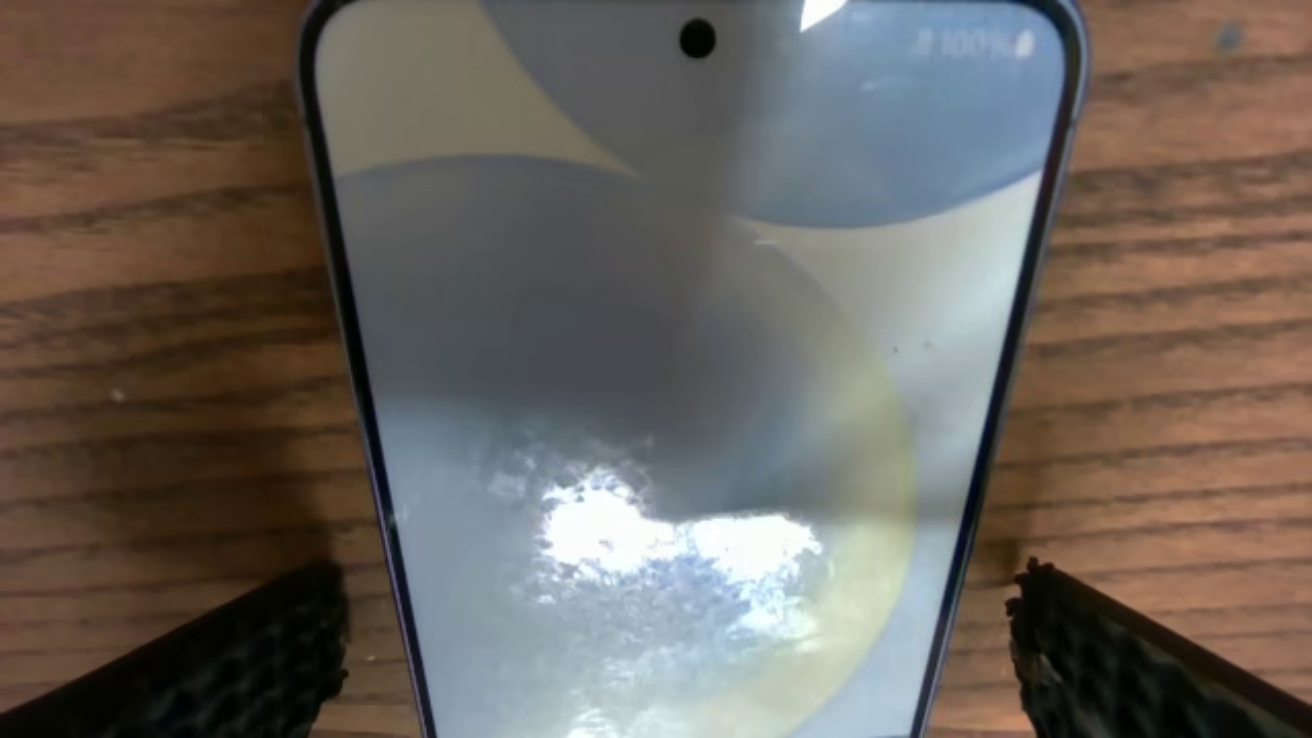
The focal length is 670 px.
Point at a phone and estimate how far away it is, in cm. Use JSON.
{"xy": [685, 206], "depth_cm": 7.1}
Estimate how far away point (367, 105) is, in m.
0.07
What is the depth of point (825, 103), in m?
0.07
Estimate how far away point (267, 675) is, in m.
0.06
